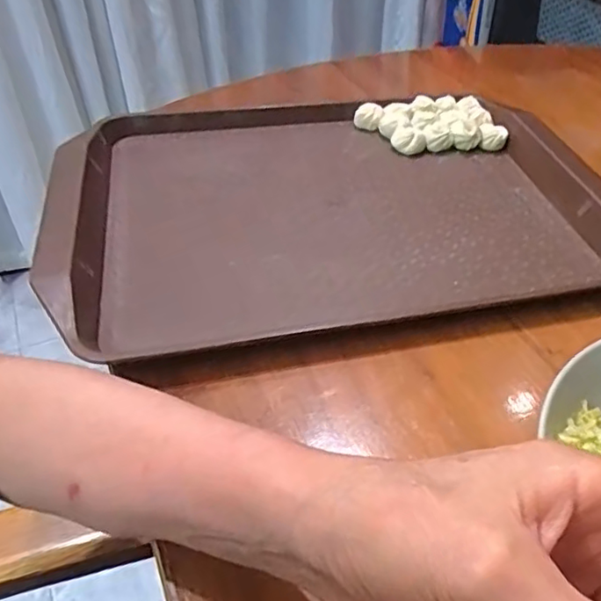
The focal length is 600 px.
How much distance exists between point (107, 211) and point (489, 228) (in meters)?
0.298

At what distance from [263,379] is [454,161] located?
0.990 feet

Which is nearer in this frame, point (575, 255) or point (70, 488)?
point (70, 488)

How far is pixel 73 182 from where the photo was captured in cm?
46.3

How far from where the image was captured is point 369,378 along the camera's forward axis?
36.7 cm

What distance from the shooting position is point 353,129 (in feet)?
1.913

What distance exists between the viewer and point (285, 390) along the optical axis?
1.192 feet

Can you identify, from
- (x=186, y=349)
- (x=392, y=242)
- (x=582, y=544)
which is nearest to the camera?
(x=582, y=544)

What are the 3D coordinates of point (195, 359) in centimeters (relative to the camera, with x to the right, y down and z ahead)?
(-5.9, 3.4, 35.3)

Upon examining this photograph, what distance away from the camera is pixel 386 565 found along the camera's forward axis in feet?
0.551

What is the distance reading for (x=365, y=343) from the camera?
366 mm

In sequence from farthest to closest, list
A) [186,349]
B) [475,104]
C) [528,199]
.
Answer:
[475,104]
[528,199]
[186,349]

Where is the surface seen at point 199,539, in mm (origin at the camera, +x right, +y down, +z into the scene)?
(-38, 93, 241)

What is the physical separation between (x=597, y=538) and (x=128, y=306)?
1.002 ft

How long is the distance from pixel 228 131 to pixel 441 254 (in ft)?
0.852

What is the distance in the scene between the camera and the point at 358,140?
56.8cm

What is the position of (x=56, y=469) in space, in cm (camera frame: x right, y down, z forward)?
(-10.8, 7.5, 28.2)

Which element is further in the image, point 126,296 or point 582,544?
point 126,296

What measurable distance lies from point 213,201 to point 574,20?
1273 millimetres

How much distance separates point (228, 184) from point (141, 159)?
0.089 m

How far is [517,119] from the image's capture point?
55.7cm

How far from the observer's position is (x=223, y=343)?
35.6 cm

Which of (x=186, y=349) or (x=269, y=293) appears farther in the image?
(x=269, y=293)
